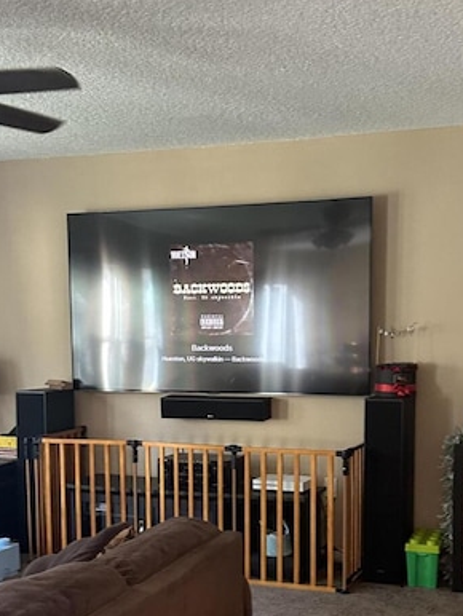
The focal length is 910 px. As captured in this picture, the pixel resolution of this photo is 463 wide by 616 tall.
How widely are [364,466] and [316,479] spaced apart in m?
0.34

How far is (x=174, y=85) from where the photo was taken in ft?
14.1

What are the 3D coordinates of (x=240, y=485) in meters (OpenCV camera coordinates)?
(0.05, 1.06, 5.35)

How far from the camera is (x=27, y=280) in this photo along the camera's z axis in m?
6.28

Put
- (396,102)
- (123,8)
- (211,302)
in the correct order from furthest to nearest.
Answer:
(211,302)
(396,102)
(123,8)

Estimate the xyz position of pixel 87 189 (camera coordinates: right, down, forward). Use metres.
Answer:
(-0.94, -0.75, 6.14)

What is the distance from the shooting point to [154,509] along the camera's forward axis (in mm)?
5381

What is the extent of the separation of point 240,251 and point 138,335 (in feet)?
2.84

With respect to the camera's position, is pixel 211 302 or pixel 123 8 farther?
pixel 211 302

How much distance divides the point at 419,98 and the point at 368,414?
65.4 inches

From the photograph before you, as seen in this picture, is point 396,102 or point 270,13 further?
point 396,102

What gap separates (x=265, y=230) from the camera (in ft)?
18.3

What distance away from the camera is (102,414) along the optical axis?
6089 millimetres

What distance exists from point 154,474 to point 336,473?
3.94ft

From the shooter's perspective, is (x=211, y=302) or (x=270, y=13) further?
(x=211, y=302)

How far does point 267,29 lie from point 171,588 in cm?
208

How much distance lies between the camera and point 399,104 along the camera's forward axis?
4726 millimetres

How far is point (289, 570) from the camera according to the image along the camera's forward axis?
16.6 feet

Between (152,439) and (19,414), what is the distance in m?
0.86

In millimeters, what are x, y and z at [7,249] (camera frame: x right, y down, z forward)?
(-1520, -377, 6345)

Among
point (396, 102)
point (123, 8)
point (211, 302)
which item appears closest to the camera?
point (123, 8)

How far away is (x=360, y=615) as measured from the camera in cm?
441

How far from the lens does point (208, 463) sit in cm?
541
